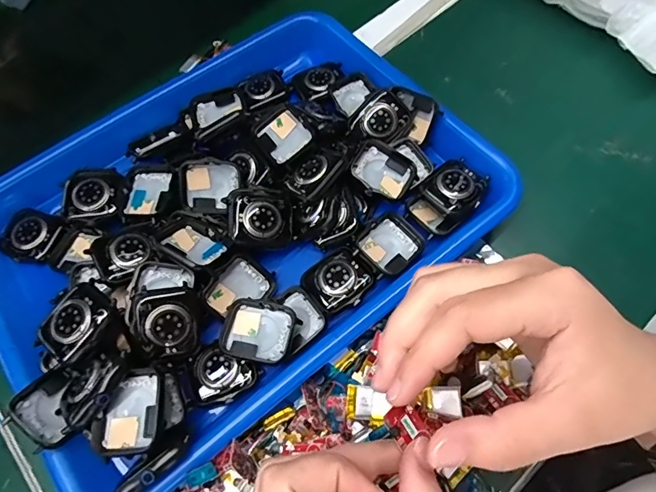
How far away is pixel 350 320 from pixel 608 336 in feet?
0.46

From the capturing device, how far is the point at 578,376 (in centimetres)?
16.2

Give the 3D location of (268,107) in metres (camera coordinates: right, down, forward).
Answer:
(-0.048, -0.111, 0.352)

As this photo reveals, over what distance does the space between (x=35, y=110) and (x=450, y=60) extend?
939 mm

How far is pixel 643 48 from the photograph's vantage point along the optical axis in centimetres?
36.2

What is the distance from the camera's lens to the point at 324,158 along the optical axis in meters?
0.29

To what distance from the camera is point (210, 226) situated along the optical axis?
293 mm

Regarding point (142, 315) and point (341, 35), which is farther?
point (341, 35)

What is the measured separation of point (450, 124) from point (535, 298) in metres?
0.19

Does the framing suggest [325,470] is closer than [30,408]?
Yes

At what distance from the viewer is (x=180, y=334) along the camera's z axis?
254mm

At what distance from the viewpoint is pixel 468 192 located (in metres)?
0.29

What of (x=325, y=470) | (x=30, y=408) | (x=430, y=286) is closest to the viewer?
(x=325, y=470)

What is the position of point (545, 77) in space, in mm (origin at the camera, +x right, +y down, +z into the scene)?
(188, -145, 382)

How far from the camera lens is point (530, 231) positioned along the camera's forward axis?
0.32 metres

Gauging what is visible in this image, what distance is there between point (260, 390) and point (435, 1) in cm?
38.0

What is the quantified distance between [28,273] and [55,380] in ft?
0.30

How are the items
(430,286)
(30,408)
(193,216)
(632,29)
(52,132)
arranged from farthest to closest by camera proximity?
(52,132) > (632,29) > (193,216) > (30,408) > (430,286)

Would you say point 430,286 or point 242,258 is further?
point 242,258

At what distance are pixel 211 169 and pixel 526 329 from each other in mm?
227

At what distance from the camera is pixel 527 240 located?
32.4 centimetres

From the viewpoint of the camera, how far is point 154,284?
0.894ft

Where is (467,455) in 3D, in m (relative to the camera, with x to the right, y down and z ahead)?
(0.048, 0.071, 0.150)
